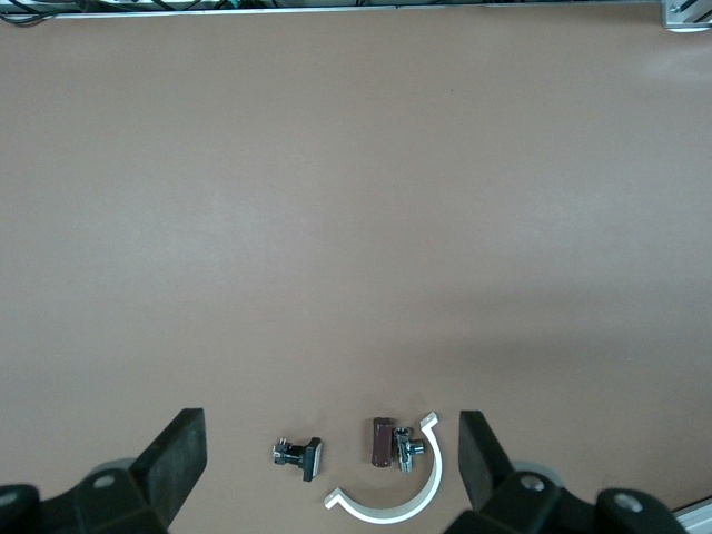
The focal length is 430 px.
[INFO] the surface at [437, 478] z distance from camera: 23.6 inches
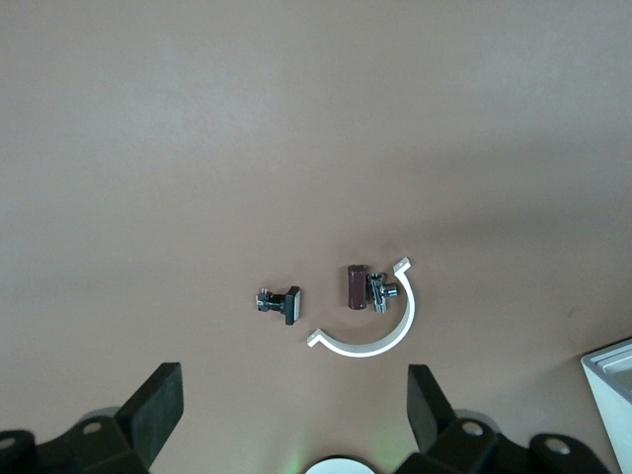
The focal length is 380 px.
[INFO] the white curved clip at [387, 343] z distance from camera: 23.0 inches
